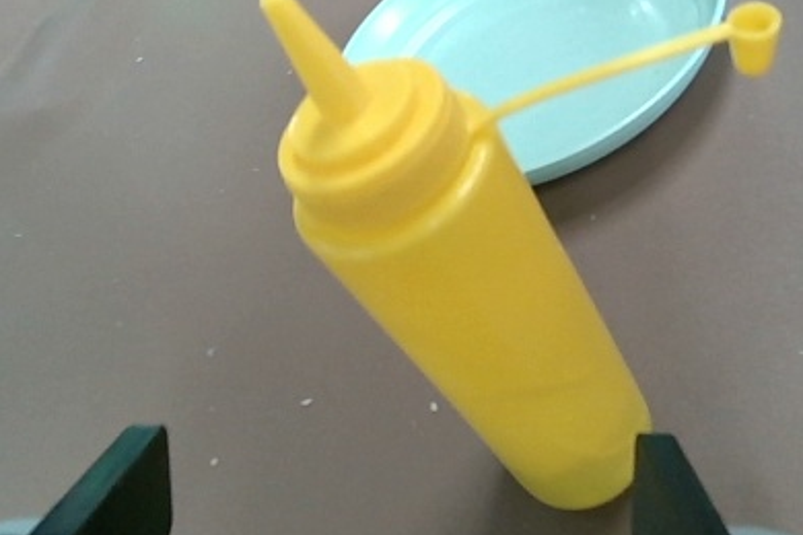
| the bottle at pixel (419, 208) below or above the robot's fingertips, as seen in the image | above |
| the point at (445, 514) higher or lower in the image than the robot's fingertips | lower |
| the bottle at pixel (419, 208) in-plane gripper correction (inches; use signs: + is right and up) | 0.1, 2.0 |
